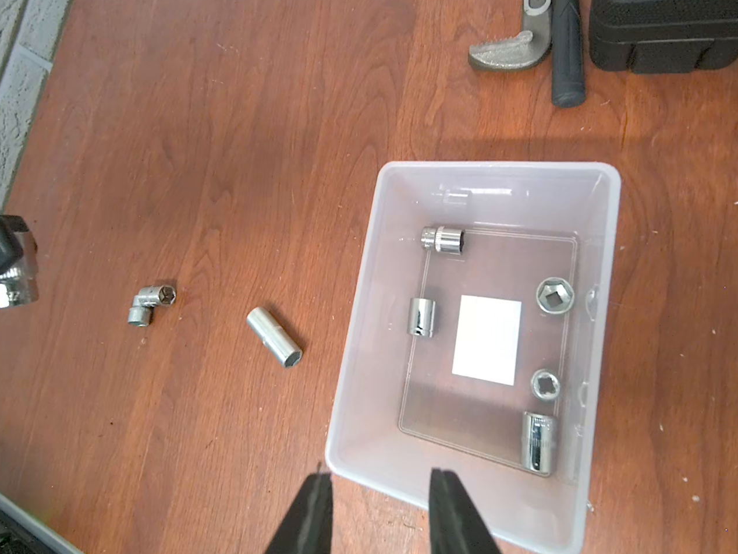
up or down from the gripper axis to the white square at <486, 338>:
down
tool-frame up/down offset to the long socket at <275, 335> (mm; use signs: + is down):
74
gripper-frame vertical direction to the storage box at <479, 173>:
up
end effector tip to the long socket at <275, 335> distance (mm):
201
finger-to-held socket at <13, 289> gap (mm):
162
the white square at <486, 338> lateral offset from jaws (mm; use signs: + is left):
-59
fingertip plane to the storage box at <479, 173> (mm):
126
